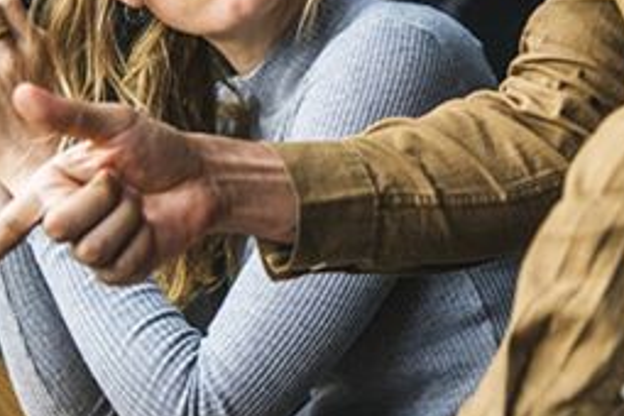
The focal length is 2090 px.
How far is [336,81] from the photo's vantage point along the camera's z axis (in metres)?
1.92

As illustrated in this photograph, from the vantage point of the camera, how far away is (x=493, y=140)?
1.49m

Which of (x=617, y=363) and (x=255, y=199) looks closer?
(x=617, y=363)

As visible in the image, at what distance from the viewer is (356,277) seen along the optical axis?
1788 mm

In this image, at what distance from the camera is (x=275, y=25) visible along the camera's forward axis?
2.09 m

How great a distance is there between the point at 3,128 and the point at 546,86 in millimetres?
550

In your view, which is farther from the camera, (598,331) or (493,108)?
(493,108)

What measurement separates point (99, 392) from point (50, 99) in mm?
706

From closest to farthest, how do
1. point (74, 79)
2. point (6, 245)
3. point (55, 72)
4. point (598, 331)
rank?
point (598, 331)
point (6, 245)
point (55, 72)
point (74, 79)

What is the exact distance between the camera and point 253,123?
7.02ft

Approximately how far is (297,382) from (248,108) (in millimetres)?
440

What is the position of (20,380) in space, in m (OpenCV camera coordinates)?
(-0.27, 0.16, 1.94)

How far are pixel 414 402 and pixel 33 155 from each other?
0.41 metres

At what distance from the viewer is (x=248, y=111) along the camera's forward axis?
2.14 metres

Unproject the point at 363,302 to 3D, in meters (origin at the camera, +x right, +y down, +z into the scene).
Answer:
(0.04, 0.08, 1.79)

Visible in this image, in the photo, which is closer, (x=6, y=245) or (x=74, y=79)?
(x=6, y=245)

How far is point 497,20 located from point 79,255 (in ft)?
9.59

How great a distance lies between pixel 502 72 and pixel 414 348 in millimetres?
2306

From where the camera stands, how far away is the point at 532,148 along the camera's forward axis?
149 cm

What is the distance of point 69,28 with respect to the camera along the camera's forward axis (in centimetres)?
220

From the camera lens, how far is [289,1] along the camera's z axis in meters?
2.10

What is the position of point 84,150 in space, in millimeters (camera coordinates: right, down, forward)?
(-144, -36, 1321)

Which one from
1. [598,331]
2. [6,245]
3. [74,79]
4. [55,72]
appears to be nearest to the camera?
[598,331]
